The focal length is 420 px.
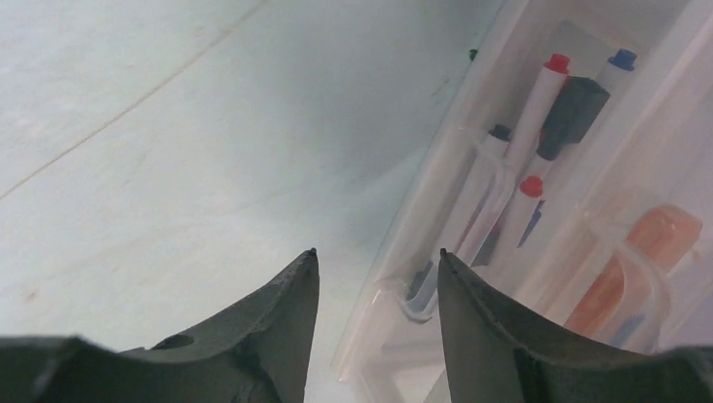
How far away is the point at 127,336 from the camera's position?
17.2cm

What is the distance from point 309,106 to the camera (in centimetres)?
15.2

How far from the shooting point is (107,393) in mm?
39

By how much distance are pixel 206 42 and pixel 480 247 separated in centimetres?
12.9

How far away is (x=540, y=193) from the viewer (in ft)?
0.546

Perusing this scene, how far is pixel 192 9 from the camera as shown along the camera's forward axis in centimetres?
12.2

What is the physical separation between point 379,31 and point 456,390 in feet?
0.386

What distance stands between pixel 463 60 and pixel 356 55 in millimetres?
47

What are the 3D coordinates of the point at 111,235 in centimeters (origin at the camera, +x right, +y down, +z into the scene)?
(-8.3, 1.2, 14.8)

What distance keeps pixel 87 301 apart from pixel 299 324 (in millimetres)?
97

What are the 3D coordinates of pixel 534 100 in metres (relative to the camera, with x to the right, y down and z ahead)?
(0.069, -0.039, 0.160)

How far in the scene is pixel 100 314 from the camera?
0.162 m

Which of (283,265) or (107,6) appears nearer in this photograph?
(107,6)

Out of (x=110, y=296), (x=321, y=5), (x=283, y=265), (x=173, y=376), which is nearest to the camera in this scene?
(x=173, y=376)

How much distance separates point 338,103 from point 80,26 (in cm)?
7.8

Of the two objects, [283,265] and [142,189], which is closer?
[142,189]

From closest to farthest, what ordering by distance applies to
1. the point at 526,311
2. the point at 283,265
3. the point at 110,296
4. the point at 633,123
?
1. the point at 526,311
2. the point at 633,123
3. the point at 110,296
4. the point at 283,265

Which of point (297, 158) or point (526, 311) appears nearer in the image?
point (526, 311)

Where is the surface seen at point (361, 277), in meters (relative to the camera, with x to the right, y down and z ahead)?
(0.003, 0.038, 0.210)

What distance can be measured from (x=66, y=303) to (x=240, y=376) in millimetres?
126

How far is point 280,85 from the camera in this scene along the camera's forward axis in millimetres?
144

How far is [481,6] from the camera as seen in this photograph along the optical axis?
15.8 centimetres

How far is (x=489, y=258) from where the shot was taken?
0.599ft
